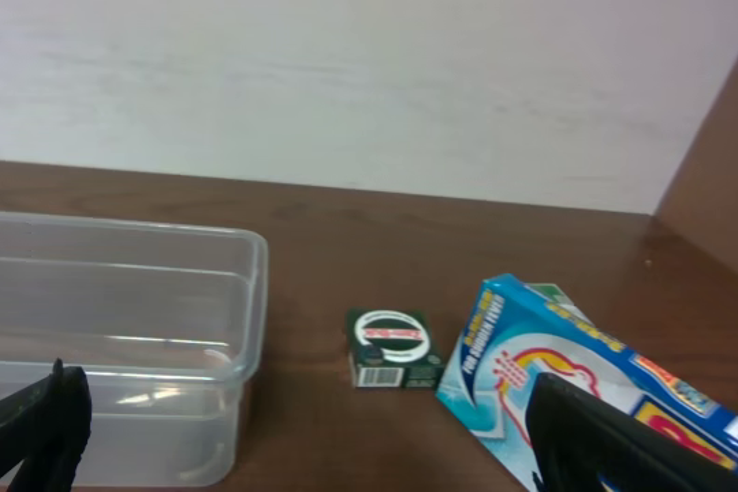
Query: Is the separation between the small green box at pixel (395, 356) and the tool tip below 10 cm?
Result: No
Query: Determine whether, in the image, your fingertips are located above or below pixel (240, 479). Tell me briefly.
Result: The fingertips appear above pixel (240, 479) in the image.
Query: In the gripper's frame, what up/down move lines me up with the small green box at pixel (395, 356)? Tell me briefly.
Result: It's 13.3 cm down.
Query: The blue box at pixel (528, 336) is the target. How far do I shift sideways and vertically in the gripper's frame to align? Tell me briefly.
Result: It's 12.6 cm right and 8.3 cm down.
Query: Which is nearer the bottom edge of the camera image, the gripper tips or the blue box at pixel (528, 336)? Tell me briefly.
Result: The gripper tips are nearer the bottom of the camera image than the blue box at pixel (528, 336).
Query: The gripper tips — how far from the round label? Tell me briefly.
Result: 25.3 cm in a straight line.
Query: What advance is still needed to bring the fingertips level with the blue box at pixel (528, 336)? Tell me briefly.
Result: 13.8 cm more.
